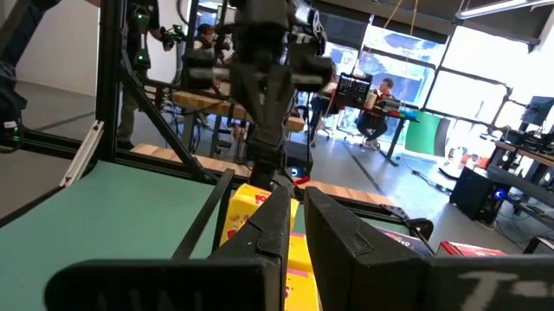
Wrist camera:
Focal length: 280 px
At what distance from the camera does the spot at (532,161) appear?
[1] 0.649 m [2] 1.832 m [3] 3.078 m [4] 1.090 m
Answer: 3
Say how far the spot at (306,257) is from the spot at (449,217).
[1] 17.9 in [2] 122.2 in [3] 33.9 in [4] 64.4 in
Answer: 2
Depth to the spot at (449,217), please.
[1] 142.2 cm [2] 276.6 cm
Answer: 2
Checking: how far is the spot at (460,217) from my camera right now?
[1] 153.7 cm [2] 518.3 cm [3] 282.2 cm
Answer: 3
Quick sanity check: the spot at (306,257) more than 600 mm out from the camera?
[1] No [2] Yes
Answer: 1
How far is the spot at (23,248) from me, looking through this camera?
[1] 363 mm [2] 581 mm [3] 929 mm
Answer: 1
